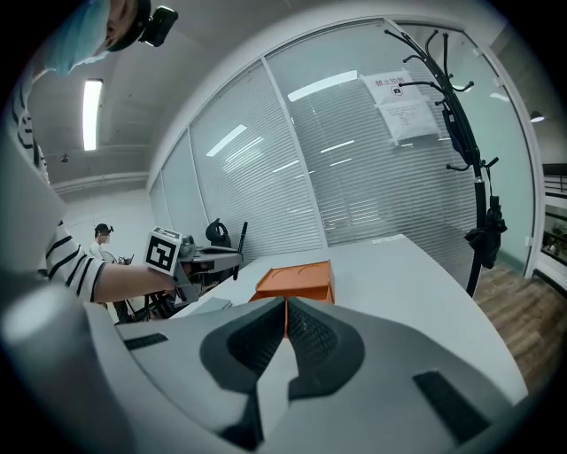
the point at (288, 177) depth from viewpoint:
84.1 centimetres
farther from camera (the point at (208, 144) vs the point at (400, 273)):
the point at (208, 144)
distance camera to the point at (167, 194):
165.7 centimetres
the point at (389, 277) → the point at (329, 233) length:
48.5 centimetres
